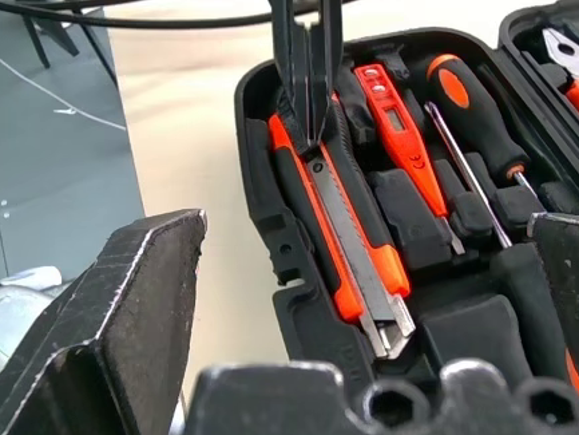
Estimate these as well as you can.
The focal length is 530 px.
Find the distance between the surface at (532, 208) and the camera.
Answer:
21.7 cm.
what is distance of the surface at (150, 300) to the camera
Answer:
7.4 cm.
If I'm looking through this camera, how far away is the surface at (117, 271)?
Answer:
7.0 cm.
